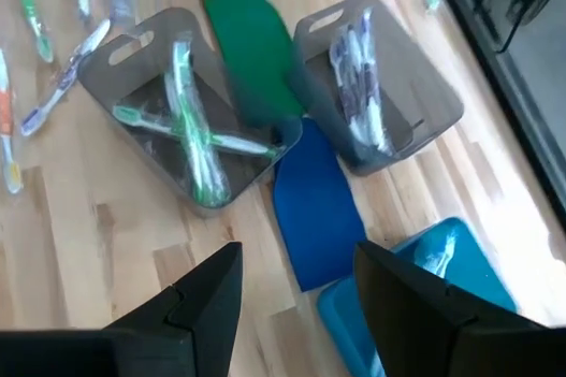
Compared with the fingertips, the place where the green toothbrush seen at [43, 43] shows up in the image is higher.
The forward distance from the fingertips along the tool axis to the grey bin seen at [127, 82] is 12 in.
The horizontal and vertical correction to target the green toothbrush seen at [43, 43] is 11 in left and 3 in up.
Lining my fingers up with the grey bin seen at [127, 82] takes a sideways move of 7 in left.
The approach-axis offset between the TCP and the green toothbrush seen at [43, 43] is 13 in.
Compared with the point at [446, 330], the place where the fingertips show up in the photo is higher.
